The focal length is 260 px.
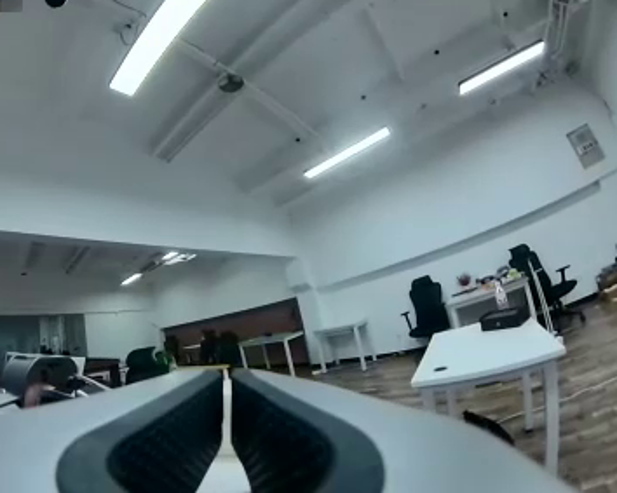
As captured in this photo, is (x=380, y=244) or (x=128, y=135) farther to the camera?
(x=380, y=244)

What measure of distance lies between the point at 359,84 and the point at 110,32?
2.68m

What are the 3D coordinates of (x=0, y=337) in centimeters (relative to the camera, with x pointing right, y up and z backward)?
(-598.0, -200.1, -282.6)

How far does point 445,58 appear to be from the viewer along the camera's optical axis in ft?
8.77

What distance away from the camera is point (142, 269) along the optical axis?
4672 mm

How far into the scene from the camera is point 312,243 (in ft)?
16.06

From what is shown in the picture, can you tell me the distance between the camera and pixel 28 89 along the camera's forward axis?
4.385 feet

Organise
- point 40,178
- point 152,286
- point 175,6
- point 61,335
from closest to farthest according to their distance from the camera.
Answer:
point 175,6, point 40,178, point 61,335, point 152,286

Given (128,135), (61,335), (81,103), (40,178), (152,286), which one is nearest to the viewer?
(40,178)

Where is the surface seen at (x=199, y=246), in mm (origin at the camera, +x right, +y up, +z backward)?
(-1302, -4, -2993)

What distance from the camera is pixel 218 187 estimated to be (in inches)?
141.63

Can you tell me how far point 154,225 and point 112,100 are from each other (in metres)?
1.44

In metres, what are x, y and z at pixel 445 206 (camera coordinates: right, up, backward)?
(2.032, 0.567, -3.897)

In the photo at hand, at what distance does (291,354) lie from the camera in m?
5.07

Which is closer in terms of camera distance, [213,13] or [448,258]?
[213,13]

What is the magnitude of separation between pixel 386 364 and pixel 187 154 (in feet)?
13.49

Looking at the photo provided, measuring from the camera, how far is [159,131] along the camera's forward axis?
2605 mm

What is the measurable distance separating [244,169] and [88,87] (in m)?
2.46

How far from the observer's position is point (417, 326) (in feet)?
12.93

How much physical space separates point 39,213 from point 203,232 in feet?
6.21

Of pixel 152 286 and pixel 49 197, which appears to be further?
pixel 152 286

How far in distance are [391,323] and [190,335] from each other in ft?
13.37

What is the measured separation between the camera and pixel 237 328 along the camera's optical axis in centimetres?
564.8
